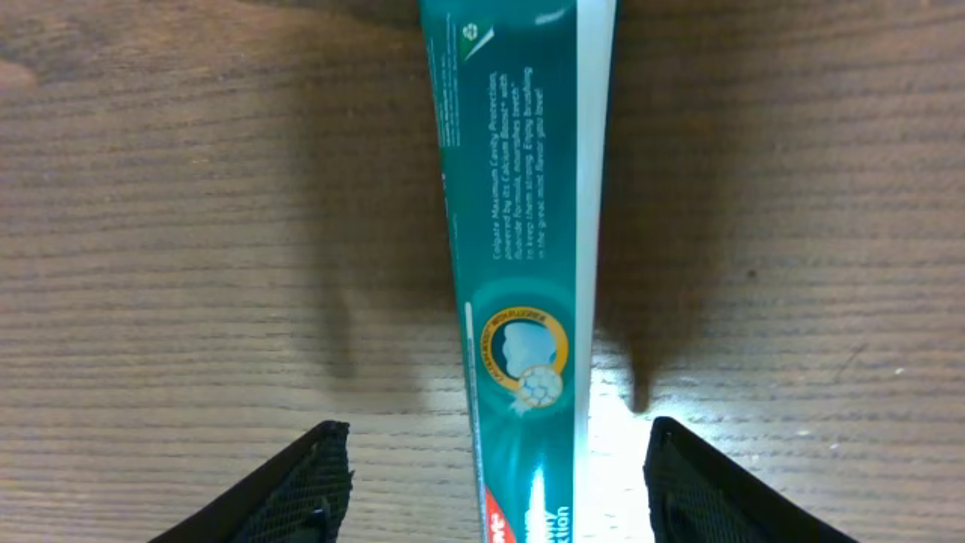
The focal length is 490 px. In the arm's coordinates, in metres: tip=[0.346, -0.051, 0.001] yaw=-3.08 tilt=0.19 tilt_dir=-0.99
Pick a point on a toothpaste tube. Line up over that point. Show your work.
Toothpaste tube: at (520, 52)
Going straight down, the gripper lands at: (480, 445)
Offset right in the picture ≈ 0.005 m
Offset up in the picture ≈ 0.069 m
Picture right, in the arm's axes = (cos(yaw), sin(yaw)) = (cos(-3.08), sin(-3.08)) = (-0.998, -0.062)
Picture up, in the arm's axes = (-sin(yaw), cos(yaw)) = (0.062, -0.998)
Move = offset right × picture right + offset up × picture up = 0.005 × (-0.998, -0.062) + 0.069 × (0.062, -0.998) = (-0.001, -0.069) m
New position = tip + move = (0.346, -0.051) + (-0.001, -0.069) = (0.345, -0.120) m
Length of the move = √((-0.001)² + (-0.069)²) = 0.069 m
Lined up before the move (within 0.02 m)? 0.069 ≥ 0.02, so no
